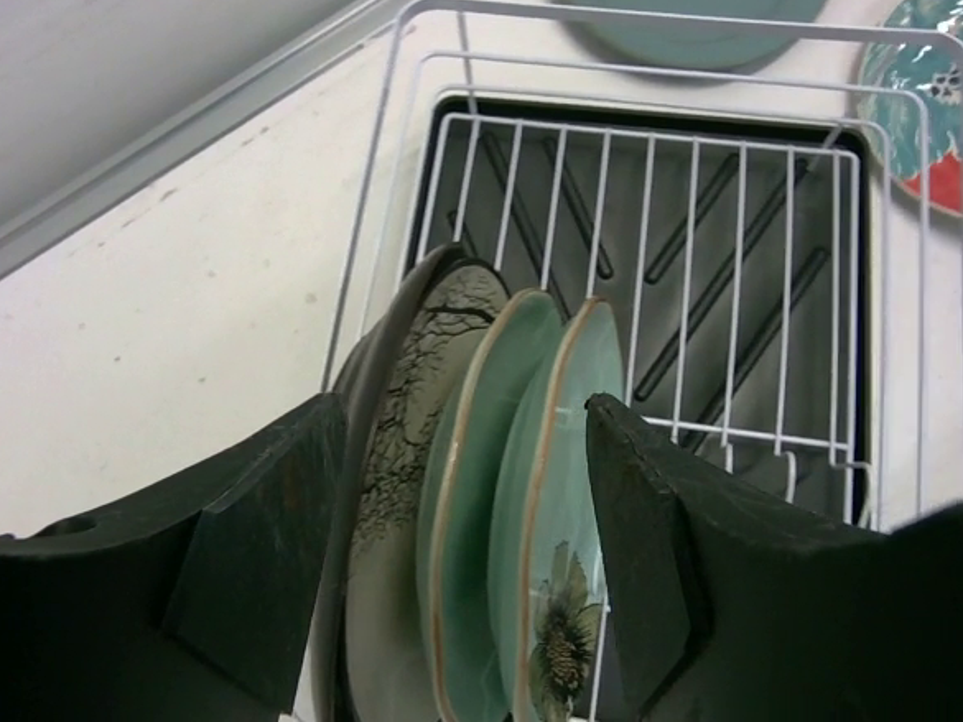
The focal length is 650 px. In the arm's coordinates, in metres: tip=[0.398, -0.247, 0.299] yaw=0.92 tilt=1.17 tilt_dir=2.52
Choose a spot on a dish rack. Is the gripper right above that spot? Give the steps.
Dish rack: at (469, 117)
Spot straight below the gripper: (488, 445)
Error right in the picture ≈ -0.022 m
Error up in the picture ≈ 0.241 m
Picture right, in the arm's axes = (cos(yaw), sin(yaw)) = (cos(0.92), sin(0.92)) = (0.606, 0.796)
Picture up, in the arm's axes = (-sin(yaw), cos(yaw)) = (-0.796, 0.606)
Move = error right × picture right + error up × picture up = -0.022 × (0.606, 0.796) + 0.241 × (-0.796, 0.606) = (-0.205, 0.129) m
Goal = tip + move = (0.398, -0.247) + (-0.205, 0.129) = (0.193, -0.118) m
Length of the move = √((-0.205)² + 0.129²) = 0.242 m
Lined up (within 0.02 m)? 0.242 ≥ 0.02, so no
